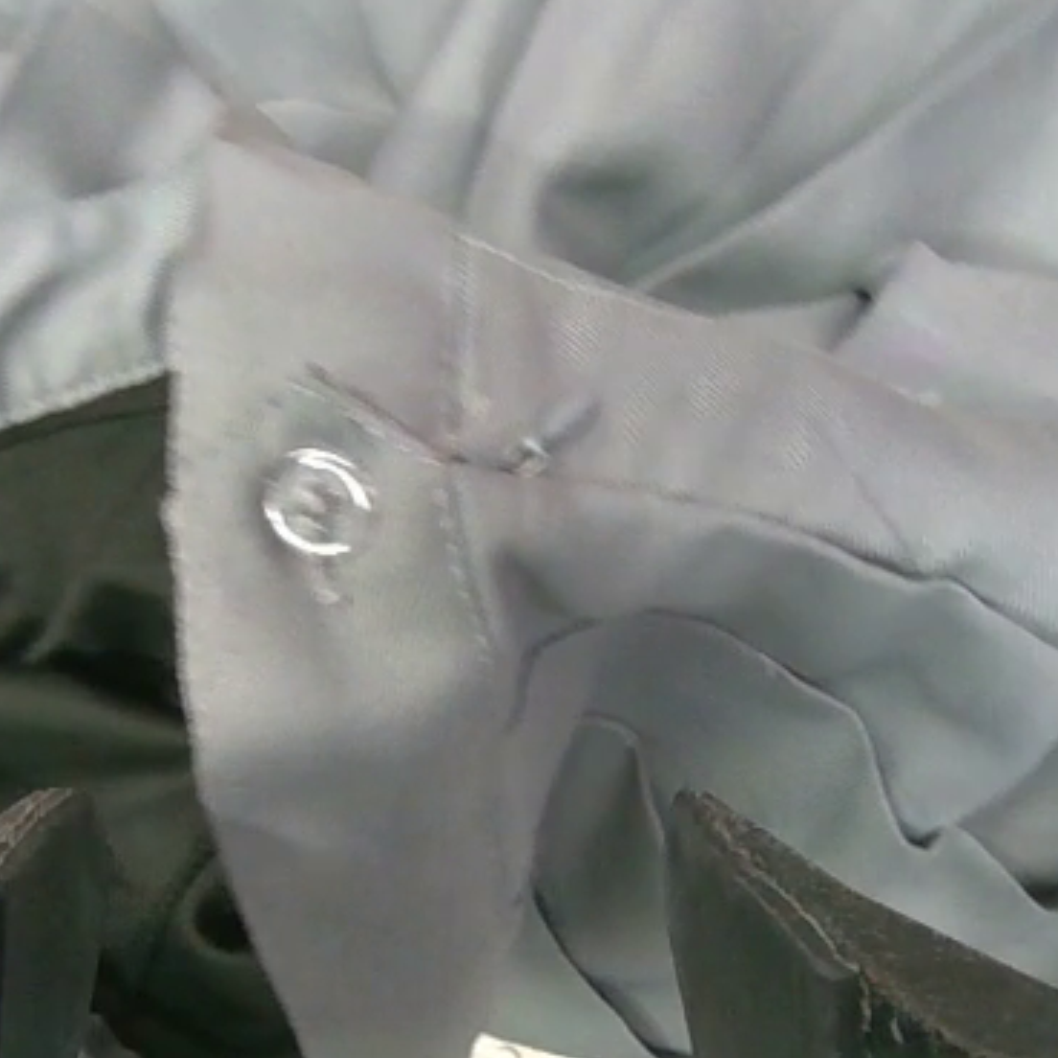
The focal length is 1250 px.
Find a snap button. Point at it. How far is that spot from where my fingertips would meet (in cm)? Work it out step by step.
Where the fingertips would meet: pixel (380, 816), depth ≈ 14.9 cm
Snap button: pixel (320, 498), depth ≈ 16.3 cm
Ahead = object depth - fingertip depth = 16.3 - 14.9 = 1.4 cm
Right of the fingertips ≈ -0.8 cm
Down from the fingertips ≈ -4.0 cm
Total distance = sqrt(ahead^2 + right^2 + down^2) = sqrt(1.4^2 + (-0.8)^2 + (-4.0)^2) = 4.3 cm
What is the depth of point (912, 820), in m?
0.224
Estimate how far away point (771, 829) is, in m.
0.230
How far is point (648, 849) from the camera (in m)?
0.265
